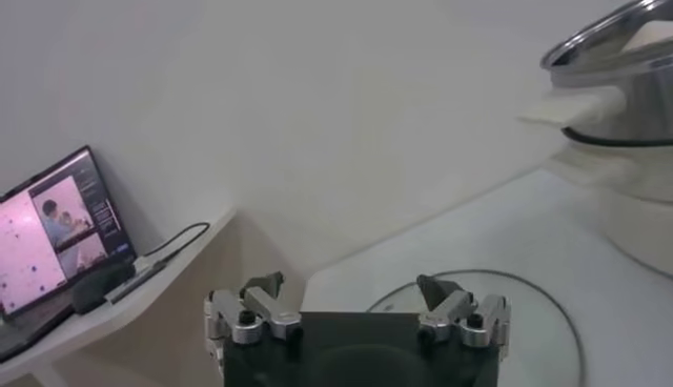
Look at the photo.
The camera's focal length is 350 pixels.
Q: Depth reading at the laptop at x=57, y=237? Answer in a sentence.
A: The depth is 27.5 in.
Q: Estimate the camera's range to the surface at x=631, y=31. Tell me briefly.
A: Somewhere near 14.6 in.
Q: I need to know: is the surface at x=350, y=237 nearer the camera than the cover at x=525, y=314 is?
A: no
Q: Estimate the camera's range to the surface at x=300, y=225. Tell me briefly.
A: Roughly 27.8 in.
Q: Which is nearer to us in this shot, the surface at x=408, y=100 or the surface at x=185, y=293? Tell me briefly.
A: the surface at x=408, y=100
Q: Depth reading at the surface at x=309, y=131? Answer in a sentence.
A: I'd say 25.5 in.
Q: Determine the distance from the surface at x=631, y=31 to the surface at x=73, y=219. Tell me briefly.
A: approx 37.0 in
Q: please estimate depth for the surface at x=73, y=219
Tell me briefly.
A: 27.3 in, roughly.
